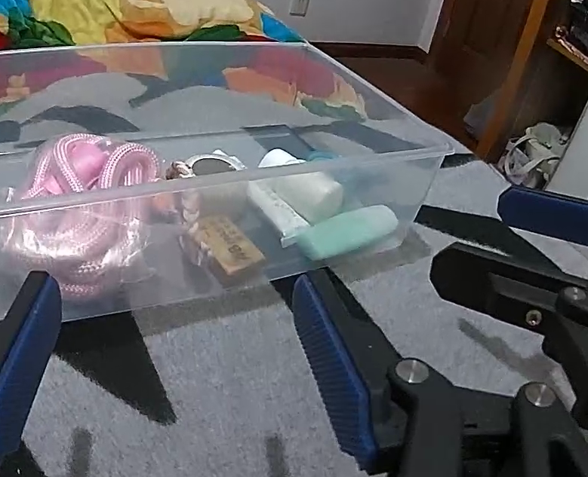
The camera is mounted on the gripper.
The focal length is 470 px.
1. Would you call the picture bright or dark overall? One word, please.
Bright
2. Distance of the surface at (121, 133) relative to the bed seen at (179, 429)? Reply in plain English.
Roughly 22 cm in a straight line.
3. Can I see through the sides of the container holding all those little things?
Yes, the container's sides are see-through.
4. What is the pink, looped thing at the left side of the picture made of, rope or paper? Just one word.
Rope
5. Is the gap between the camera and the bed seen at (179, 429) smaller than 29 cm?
Yes
